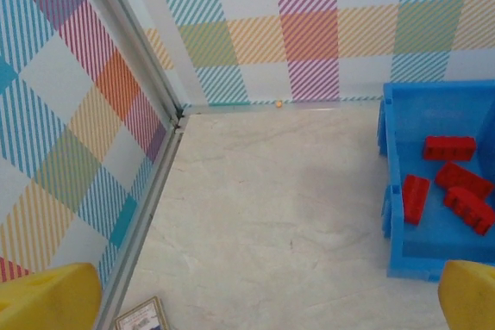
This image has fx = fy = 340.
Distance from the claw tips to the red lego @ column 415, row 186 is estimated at 417 mm.
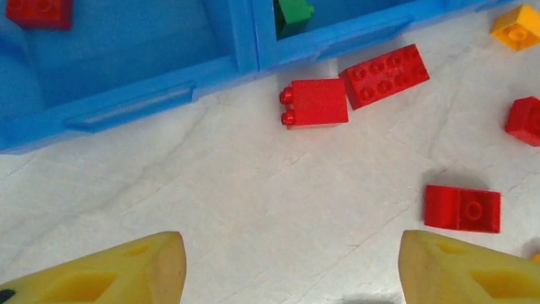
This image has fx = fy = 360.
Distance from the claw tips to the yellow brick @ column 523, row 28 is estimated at 302 mm.
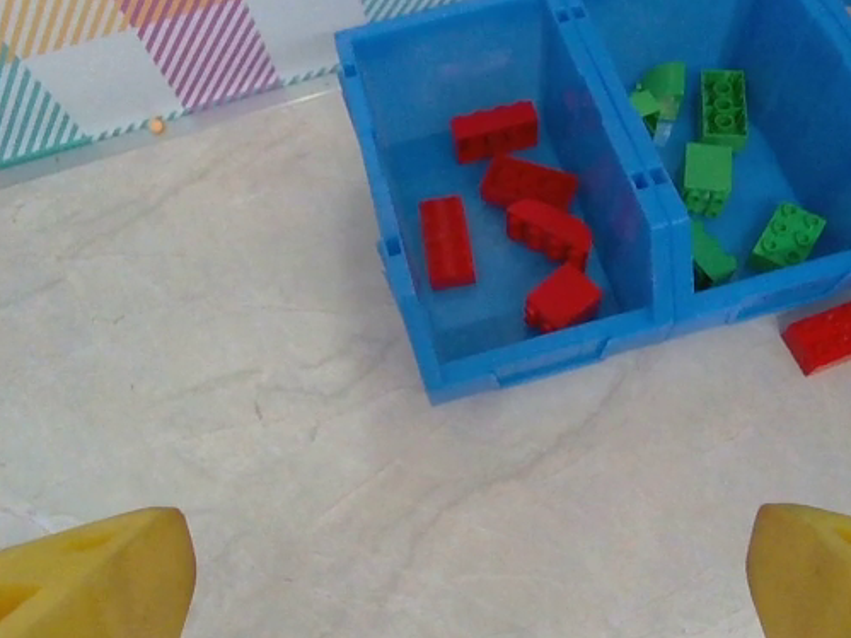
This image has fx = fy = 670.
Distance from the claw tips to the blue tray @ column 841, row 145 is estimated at 432 mm.
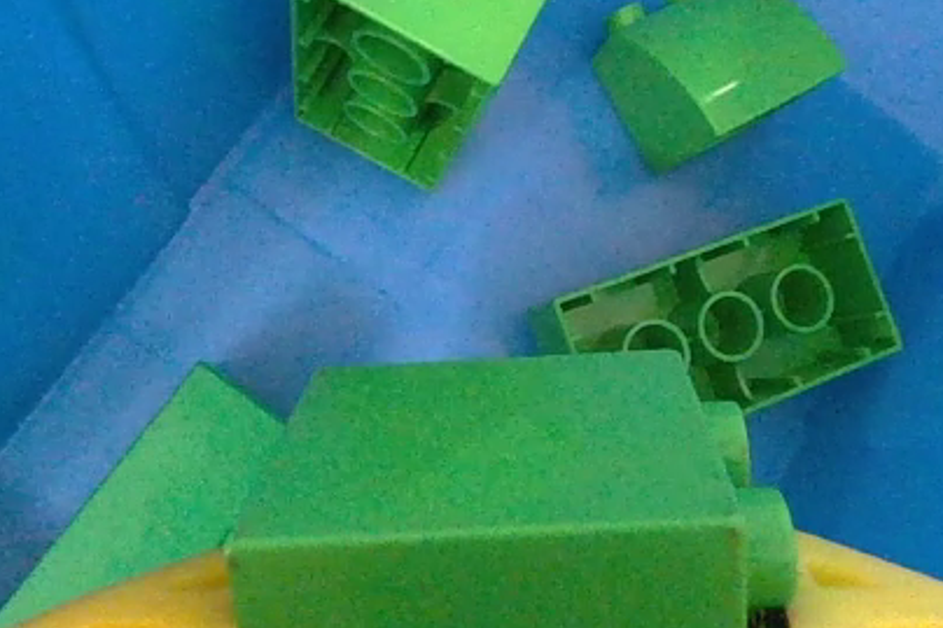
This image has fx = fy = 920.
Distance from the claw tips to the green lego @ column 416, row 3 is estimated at 73 mm.
